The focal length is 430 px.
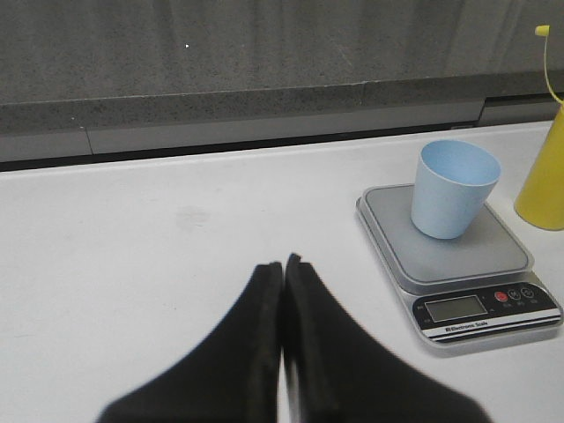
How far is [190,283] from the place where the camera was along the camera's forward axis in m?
0.44

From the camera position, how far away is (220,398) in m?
0.06

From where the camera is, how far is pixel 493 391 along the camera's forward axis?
1.193 feet

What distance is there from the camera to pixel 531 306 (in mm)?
412

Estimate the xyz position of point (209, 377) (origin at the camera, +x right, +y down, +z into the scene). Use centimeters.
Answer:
(-1.1, 2.8, 6.5)

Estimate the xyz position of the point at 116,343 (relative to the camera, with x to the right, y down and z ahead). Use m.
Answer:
(-0.147, 0.134, 0.385)

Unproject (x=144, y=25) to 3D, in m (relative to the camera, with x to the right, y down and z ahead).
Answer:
(-0.232, -0.281, 0.733)

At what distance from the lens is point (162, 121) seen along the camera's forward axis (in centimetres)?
56.4

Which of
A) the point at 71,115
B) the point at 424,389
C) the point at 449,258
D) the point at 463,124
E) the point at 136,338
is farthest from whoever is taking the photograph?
the point at 463,124

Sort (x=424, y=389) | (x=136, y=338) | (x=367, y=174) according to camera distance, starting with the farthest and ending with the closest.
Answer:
(x=367, y=174)
(x=136, y=338)
(x=424, y=389)

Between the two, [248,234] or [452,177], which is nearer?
[452,177]

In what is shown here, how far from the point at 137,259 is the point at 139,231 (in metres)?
0.04

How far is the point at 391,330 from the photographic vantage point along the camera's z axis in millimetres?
406

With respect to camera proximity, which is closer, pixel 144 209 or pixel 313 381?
pixel 313 381

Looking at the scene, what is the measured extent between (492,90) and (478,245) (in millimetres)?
318

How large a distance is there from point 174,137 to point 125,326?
28.2 centimetres

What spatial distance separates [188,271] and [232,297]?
0.189 ft

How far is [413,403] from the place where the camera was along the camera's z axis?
0.190 ft

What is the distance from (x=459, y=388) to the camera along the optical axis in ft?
1.20

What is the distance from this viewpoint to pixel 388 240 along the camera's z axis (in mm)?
451

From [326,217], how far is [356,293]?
11.5cm

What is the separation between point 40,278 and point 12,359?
9.0 centimetres

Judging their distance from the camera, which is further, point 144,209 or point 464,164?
point 144,209
